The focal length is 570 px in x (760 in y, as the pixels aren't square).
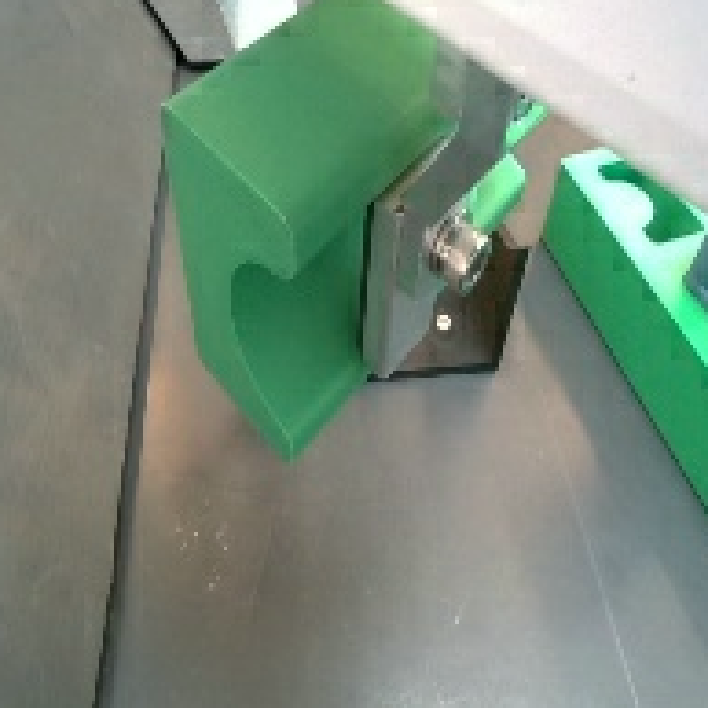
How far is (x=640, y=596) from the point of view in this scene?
294mm

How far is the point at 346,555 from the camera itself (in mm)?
297

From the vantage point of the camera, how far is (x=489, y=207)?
0.159m

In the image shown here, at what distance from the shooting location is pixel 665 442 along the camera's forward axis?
34.3 cm

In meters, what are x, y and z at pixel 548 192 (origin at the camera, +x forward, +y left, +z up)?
(0.457, -0.149, 0.093)

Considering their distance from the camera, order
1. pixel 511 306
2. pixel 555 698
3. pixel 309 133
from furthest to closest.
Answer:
1. pixel 511 306
2. pixel 555 698
3. pixel 309 133

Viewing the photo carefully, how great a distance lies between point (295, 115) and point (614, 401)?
0.308m

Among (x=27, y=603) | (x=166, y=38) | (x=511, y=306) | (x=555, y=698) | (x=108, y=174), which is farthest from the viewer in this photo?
(x=166, y=38)

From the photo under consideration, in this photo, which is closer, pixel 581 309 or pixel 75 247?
pixel 75 247

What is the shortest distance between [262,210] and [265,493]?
0.762 ft

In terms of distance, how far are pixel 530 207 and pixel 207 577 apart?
31.3 cm

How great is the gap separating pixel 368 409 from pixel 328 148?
252 millimetres

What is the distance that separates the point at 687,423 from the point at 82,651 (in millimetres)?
324

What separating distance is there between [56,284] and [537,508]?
28.8 centimetres

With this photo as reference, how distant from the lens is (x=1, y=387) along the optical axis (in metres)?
0.269

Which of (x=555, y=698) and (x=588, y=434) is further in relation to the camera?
(x=588, y=434)

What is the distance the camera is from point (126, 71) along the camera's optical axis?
0.463 m

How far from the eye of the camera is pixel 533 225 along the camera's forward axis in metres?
0.437

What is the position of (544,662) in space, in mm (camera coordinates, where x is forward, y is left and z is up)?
(274, -91, -110)

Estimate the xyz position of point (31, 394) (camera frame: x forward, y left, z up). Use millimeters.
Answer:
(280, 166, -15)

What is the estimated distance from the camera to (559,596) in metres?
0.292

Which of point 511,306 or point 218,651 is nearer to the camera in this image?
point 218,651

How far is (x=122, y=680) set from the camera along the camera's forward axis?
25.8cm
